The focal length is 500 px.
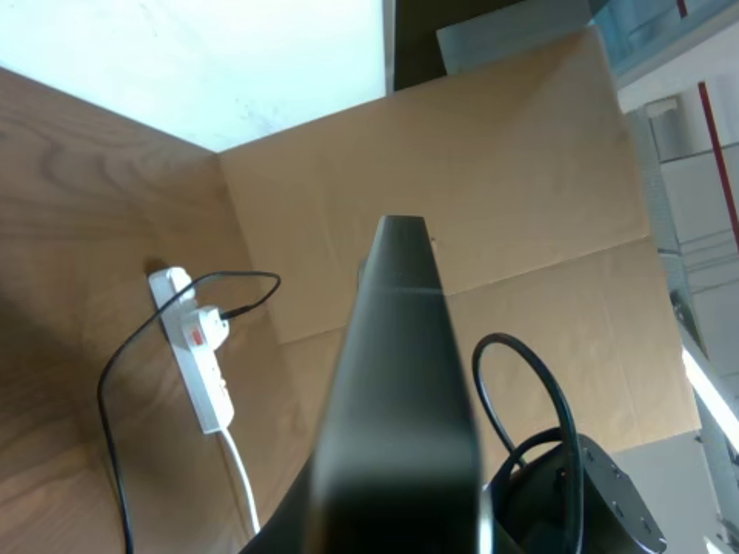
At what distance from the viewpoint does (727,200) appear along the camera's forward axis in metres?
2.852

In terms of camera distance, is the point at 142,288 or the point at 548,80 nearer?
the point at 142,288

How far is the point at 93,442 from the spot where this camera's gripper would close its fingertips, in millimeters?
410

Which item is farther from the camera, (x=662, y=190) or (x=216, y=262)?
(x=662, y=190)

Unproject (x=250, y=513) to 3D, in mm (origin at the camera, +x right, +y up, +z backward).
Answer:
(-159, -316, -666)

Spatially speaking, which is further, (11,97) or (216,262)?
(216,262)

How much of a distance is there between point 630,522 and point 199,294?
62.7 cm

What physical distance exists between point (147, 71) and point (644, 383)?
1.012 m

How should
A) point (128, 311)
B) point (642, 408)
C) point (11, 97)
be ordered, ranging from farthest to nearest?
point (642, 408), point (128, 311), point (11, 97)

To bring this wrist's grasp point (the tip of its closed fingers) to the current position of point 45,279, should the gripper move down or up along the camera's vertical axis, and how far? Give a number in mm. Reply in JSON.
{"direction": "up", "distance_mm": 32}

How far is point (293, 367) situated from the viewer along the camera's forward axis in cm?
105.8

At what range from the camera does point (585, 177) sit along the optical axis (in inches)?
37.54

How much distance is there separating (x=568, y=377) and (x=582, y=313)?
13.5 cm

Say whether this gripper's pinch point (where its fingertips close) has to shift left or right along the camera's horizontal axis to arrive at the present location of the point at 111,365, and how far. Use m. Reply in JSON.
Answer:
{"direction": "left", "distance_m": 0.244}

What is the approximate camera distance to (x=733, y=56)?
2444 millimetres

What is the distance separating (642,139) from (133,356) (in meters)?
3.317

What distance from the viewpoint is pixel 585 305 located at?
0.986 m

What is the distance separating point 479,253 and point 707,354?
8.951 ft

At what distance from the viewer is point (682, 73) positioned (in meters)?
2.567

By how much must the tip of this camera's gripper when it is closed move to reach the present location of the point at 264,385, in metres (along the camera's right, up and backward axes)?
(-0.185, -0.157, -0.786)

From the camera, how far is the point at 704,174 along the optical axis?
2861 millimetres

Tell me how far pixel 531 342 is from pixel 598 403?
7.30 inches

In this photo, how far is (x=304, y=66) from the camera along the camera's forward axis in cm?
68.2

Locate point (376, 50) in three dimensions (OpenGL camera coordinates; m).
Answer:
(0.010, 0.319, -0.700)

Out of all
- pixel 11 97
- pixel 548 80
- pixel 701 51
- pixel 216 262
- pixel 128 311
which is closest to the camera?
pixel 11 97

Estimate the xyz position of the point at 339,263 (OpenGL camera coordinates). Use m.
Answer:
(-0.061, 0.027, -1.021)

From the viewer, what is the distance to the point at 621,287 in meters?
0.975
